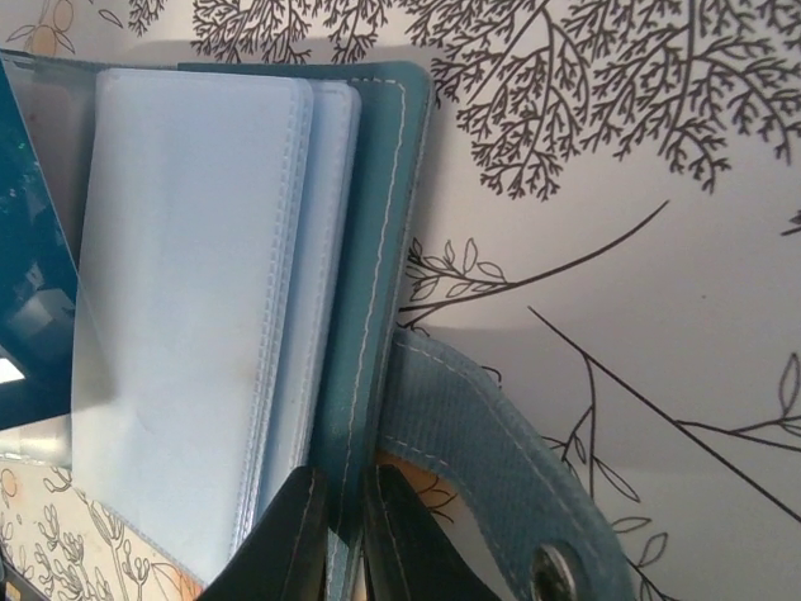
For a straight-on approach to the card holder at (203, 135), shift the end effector 2.7 centimetres left and 5.7 centimetres up.
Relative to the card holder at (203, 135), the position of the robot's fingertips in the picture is lower.
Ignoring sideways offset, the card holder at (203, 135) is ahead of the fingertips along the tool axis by 2.6 centimetres.
